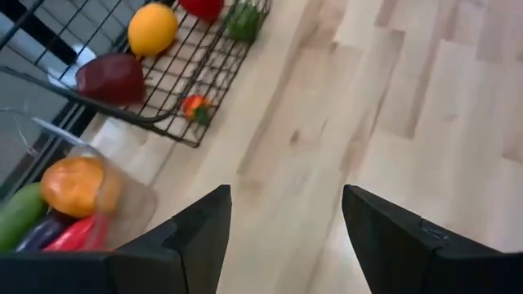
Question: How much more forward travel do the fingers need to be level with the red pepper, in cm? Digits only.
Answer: 11.9

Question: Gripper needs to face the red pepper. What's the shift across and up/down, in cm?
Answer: 19.9 to the left, 11.1 down

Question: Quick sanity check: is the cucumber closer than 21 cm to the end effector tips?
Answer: nope

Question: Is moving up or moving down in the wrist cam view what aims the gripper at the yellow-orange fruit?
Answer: up

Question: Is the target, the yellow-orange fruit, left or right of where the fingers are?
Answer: left

